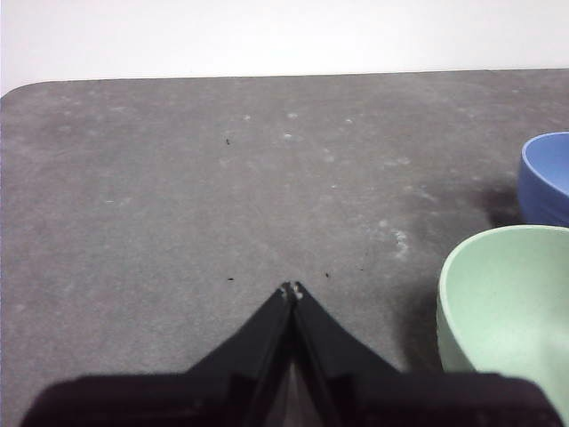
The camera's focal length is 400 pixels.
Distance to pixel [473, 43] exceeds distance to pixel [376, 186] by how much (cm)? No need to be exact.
37 cm.

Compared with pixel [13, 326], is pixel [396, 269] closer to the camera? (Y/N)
N.

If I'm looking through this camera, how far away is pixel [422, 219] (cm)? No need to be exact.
38 cm.

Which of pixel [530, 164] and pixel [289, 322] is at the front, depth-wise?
Pixel [289, 322].

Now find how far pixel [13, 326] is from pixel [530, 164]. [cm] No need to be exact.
41 cm.

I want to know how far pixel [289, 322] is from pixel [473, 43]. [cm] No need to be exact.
86 cm.

